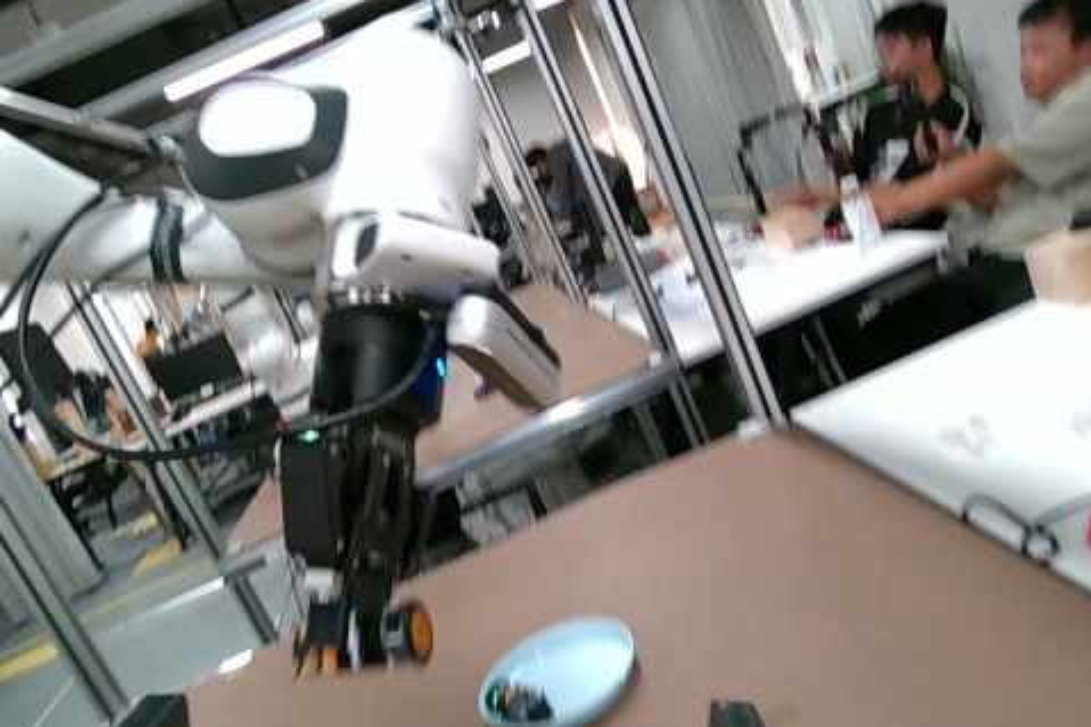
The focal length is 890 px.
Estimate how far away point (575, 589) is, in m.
1.158
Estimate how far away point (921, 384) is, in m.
1.317
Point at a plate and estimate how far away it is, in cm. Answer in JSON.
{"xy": [579, 662], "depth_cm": 96.8}
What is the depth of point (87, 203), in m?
0.556
